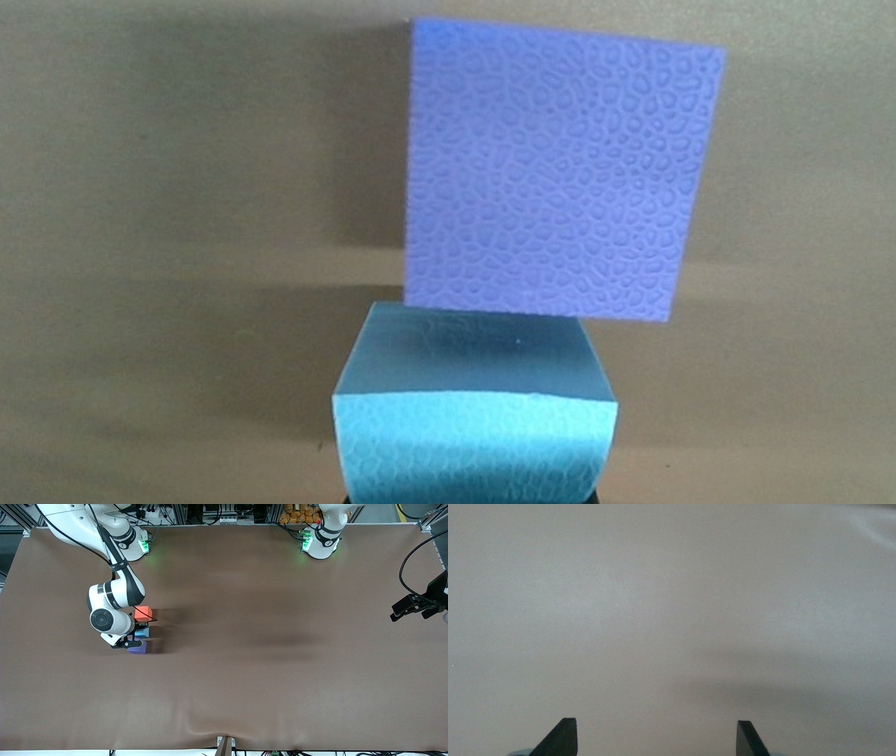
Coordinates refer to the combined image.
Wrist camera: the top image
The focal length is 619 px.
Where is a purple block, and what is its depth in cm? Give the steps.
Position in the image: (558, 168)
Edge pixels: (408, 161), (697, 183)
Apparent span = sqrt((697 - 408)^2 + (183 - 161)^2) = 290 px
True span ≈ 5.8 cm
Distance from the camera = focal length * true span / apparent span = 619 * 5.8 / 290 = 12.4 cm
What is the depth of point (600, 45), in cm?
11.4
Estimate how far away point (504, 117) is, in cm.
11.8
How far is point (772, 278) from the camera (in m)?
0.20
